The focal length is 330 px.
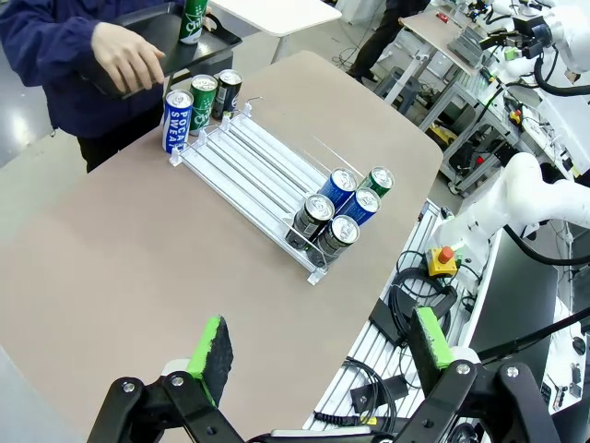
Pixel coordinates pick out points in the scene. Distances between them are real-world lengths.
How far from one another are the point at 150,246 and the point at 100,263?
0.096 m

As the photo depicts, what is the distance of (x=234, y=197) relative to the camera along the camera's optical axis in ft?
2.124

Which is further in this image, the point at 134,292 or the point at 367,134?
the point at 367,134

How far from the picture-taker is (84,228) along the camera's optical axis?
1.677 ft

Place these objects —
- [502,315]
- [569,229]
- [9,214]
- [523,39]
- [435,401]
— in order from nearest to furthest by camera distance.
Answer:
[435,401] < [523,39] < [502,315] < [9,214] < [569,229]

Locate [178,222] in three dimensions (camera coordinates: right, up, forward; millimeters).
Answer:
(-211, 5, 585)

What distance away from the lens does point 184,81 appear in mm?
1779

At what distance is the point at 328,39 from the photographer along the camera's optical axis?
294.9 cm

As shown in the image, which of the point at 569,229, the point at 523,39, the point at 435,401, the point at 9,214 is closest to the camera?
the point at 435,401

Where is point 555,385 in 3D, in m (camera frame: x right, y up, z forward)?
(0.925, -0.565, 0.818)

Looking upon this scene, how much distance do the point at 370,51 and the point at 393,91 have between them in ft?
1.420

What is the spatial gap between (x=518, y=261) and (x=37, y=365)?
1358 mm

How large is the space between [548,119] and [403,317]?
7.128 ft

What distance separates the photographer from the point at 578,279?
7.970ft

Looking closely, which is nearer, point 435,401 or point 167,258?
point 435,401

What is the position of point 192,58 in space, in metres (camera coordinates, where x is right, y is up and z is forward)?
(-0.228, 0.373, 0.660)

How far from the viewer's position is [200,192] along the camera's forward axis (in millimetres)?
632

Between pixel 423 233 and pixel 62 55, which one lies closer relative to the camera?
pixel 62 55

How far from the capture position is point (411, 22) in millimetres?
1731

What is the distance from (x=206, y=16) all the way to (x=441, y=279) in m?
0.980

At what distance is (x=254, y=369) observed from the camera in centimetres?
50.8

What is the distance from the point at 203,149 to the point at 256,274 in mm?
289

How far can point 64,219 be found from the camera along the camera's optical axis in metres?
0.504
